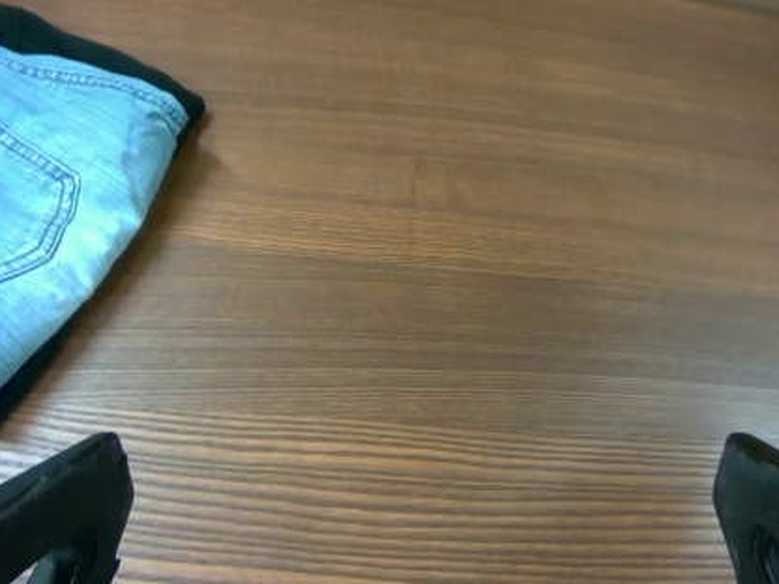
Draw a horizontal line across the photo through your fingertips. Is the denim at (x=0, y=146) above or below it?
Above.

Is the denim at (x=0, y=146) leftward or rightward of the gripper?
Left.

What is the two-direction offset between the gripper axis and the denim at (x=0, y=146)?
0.282 m to the left and 0.042 m down.

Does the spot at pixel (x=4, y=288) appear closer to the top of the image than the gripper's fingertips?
Yes.

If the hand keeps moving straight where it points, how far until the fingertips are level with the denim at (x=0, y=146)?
0.314 m.

